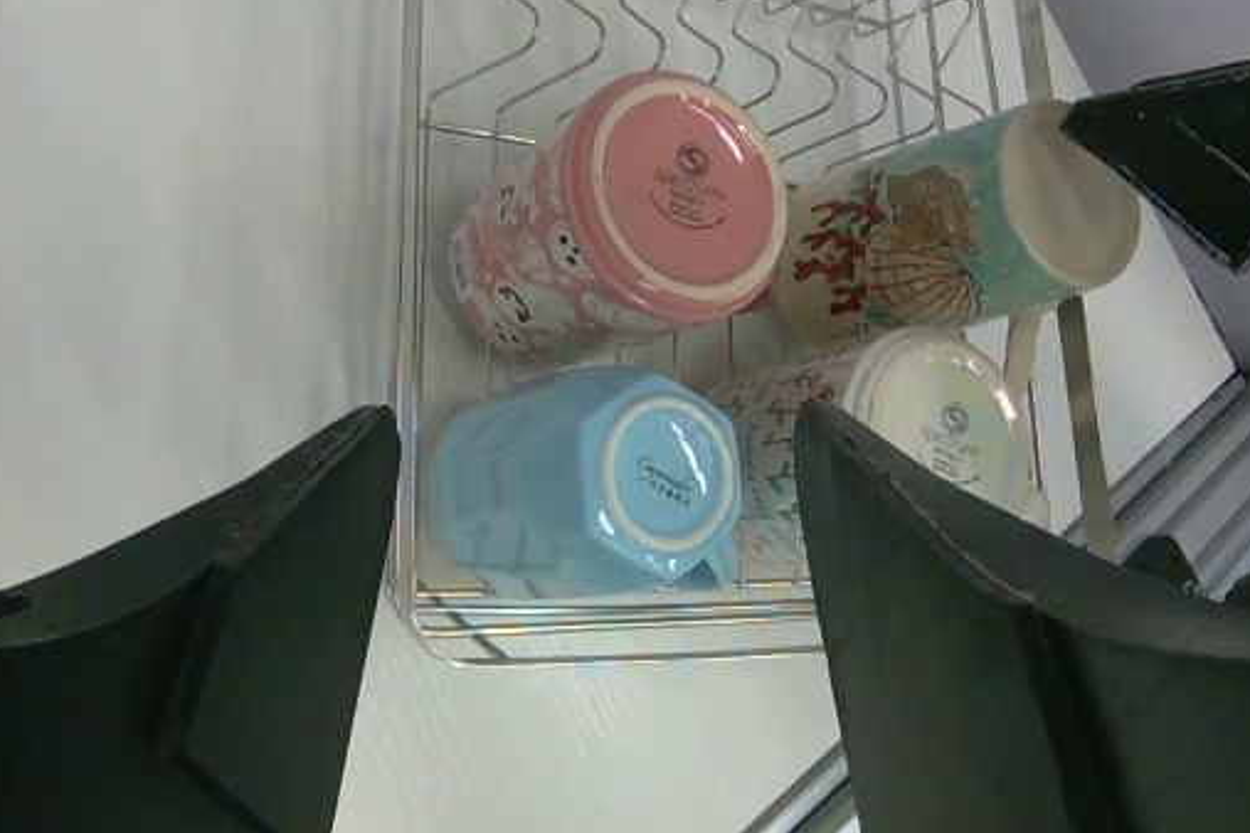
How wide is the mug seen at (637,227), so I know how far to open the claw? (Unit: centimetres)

Approximately 7.8 centimeters.

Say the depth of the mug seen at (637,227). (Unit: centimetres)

Approximately 30.2 centimeters.

